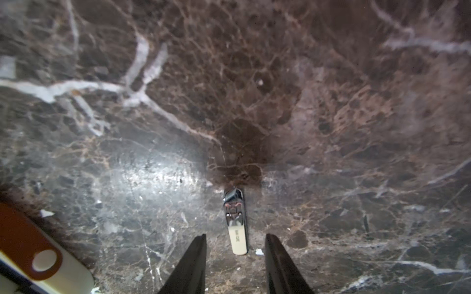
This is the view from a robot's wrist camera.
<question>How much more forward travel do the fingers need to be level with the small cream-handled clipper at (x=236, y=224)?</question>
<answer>Approx. 0.4 inches.</answer>
